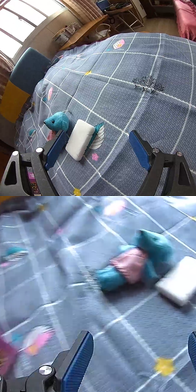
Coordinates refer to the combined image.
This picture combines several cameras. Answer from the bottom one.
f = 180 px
Prompt: I'd like the distance from the camera to the surface at (146, 391).
(a) 8.3 inches
(b) 17.3 inches
Response: (a) 8.3 inches

Prompt: Judge whether the surface at (53, 342) lies more than 19 inches away from the camera.
(a) No
(b) Yes
Response: (a) No

Prompt: How far away does the surface at (94, 210) sit from the point where this was shot?
(a) 39.5 inches
(b) 18.3 inches
(c) 26.9 inches
Response: (b) 18.3 inches

Prompt: Distance between the surface at (164, 388) and the surface at (94, 210) please
(a) 4.4 inches
(b) 17.5 inches
(c) 11.0 inches
(d) 7.0 inches
Response: (b) 17.5 inches

Prompt: Give me the difference in range between the surface at (102, 252) and the surface at (164, 388), the first being farther.
(a) 11.3 inches
(b) 7.2 inches
Response: (b) 7.2 inches

Prompt: Along the viewing direction, how far away is the surface at (89, 229)?
(a) 17.2 inches
(b) 28.4 inches
Response: (a) 17.2 inches

Prompt: Where along the depth axis is the surface at (84, 249), counting from the camera?
(a) 161.2 inches
(b) 74.6 inches
(c) 34.5 inches
(d) 16.0 inches
Response: (d) 16.0 inches

